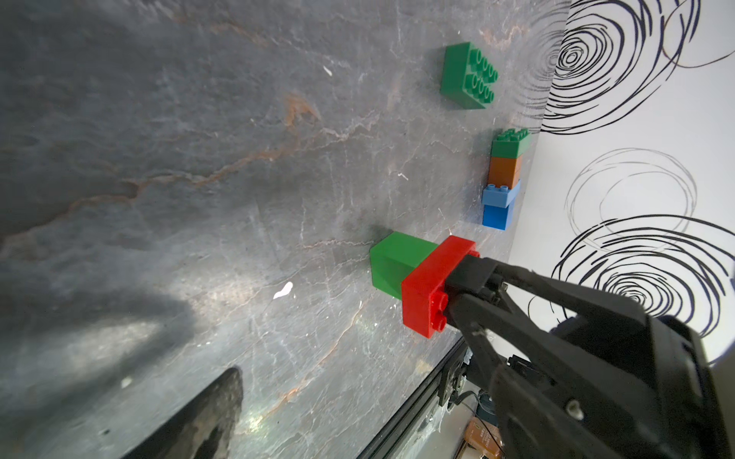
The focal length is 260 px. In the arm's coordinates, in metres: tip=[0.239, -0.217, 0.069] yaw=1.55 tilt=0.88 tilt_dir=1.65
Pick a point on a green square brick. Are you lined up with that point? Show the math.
Green square brick: pixel (511, 142)
Spot straight below the gripper: (273, 307)
Error right in the image ≈ 0.327 m
Error up in the image ≈ 0.058 m
Image right, in the arm's axes = (cos(yaw), sin(yaw)) = (cos(1.55), sin(1.55)) = (0.021, 1.000)
Image up, in the arm's axes = (-sin(yaw), cos(yaw)) = (-1.000, 0.021)
Move = error right × image right + error up × image up = 0.327 × (0.021, 1.000) + 0.058 × (-1.000, 0.021) = (-0.051, 0.328) m
Target = tip + move = (0.239, -0.217) + (-0.051, 0.328) = (0.188, 0.111) m
Distance to move = √((-0.051)² + 0.328²) = 0.332 m
Lined up (within 0.02 m)? 0.332 ≥ 0.02, so no
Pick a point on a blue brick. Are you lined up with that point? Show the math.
Blue brick: pixel (496, 196)
Spot straight below the gripper: (273, 307)
Error right in the image ≈ 0.316 m
Error up in the image ≈ -0.006 m (as if seen from straight overhead; perspective puts the point's pixel above the landing spot)
Image right, in the arm's axes = (cos(yaw), sin(yaw)) = (cos(1.55), sin(1.55)) = (0.021, 1.000)
Image up, in the arm's axes = (-sin(yaw), cos(yaw)) = (-1.000, 0.021)
Move = error right × image right + error up × image up = 0.316 × (0.021, 1.000) + (-0.006) × (-1.000, 0.021) = (0.013, 0.316) m
Target = tip + move = (0.239, -0.217) + (0.013, 0.316) = (0.252, 0.099) m
Distance to move = √(0.013² + 0.316²) = 0.316 m
Lined up (within 0.02 m)? 0.316 ≥ 0.02, so no
